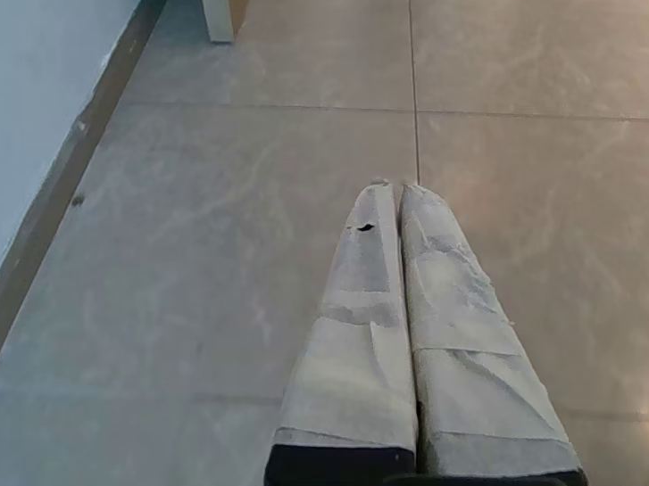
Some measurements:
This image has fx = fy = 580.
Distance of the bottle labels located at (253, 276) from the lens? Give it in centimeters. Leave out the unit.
Not visible
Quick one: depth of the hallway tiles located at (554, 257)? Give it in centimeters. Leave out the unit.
92.7
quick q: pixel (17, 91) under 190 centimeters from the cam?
Yes
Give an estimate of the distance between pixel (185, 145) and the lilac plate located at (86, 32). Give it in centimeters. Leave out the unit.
Can't see any lilac plate
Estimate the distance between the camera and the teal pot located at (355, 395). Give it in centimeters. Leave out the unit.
Not in this picture
